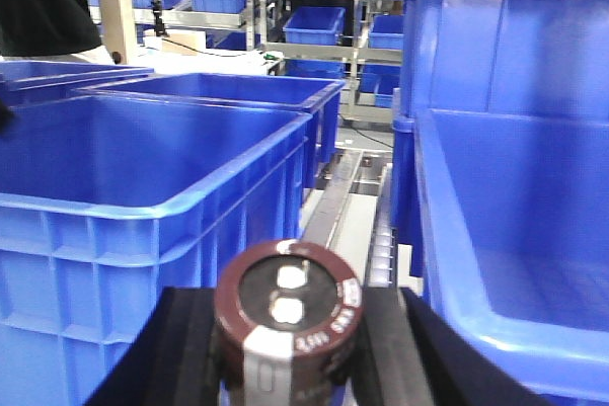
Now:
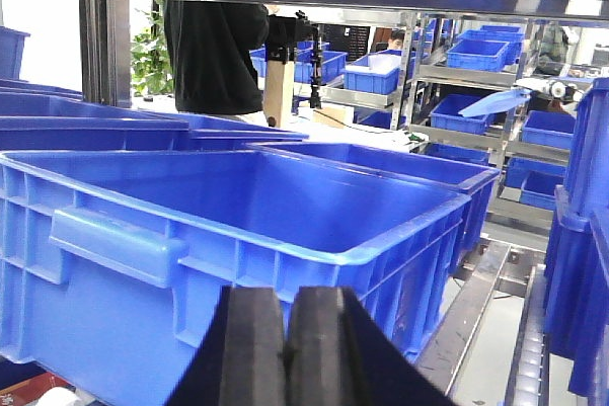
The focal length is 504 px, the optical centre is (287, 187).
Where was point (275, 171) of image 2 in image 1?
[114, 116]
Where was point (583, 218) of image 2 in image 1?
[410, 119]
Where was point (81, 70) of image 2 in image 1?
out of view
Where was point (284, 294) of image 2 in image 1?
[107, 257]
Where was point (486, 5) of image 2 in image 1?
out of view
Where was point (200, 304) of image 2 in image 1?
[21, 284]
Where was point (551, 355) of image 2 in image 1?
[399, 245]
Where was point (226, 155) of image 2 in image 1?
[52, 106]
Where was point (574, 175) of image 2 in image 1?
[400, 80]
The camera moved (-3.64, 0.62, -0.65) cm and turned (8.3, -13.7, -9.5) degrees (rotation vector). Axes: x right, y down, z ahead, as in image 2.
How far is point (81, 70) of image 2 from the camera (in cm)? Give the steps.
In image 1: out of view, so can't triangulate
Depth: about 103.9 cm
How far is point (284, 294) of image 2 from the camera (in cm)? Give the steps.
In image 1: (107, 257)
Lens distortion: small
Corrected for the turn = (107, 257) rotated by (-8.3, 13.7, 9.5) degrees = (217, 307)
Parallax in x = 217 - 284 = -67 px
Pixels from centre = 217 - 287 = -70 px
Depth = (focal length * move right - pixels from centre * move ahead) / parallax = (504 * (-3.64) - (-70) * (-0.65)) / (-67) = (-1834.56 - 45.5) / (-67) = -1880.06 / (-67) = 28.1 cm
